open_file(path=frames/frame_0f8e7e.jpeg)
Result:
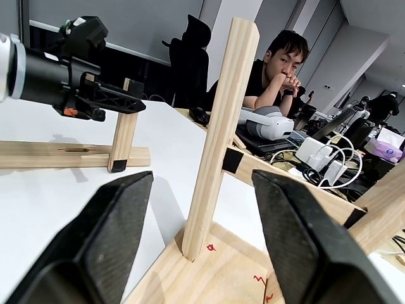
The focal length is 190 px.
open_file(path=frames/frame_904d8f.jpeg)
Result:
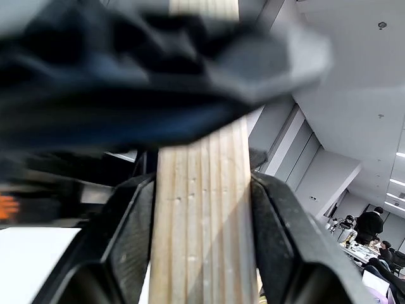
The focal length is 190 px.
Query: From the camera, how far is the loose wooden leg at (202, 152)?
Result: 86mm.
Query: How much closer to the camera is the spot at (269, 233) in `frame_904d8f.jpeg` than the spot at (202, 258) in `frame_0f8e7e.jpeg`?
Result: 132mm.
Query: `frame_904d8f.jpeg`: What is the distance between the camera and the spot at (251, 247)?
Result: 76mm.
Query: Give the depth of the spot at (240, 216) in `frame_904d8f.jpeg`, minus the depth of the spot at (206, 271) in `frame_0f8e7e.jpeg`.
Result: -108mm.
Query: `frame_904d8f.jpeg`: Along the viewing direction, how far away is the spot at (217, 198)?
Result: 81mm.
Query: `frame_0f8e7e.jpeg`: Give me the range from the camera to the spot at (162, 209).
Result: 269mm.
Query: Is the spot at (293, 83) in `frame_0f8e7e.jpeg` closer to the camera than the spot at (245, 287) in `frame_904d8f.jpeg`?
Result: No.
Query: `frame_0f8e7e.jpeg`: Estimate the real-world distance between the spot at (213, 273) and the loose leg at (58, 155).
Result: 257mm.
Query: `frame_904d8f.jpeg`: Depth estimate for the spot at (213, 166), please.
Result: 85mm.
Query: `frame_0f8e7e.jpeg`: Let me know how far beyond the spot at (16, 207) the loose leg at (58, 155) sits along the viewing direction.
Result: 67mm.
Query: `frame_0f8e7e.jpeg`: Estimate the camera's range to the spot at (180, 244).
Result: 201mm.
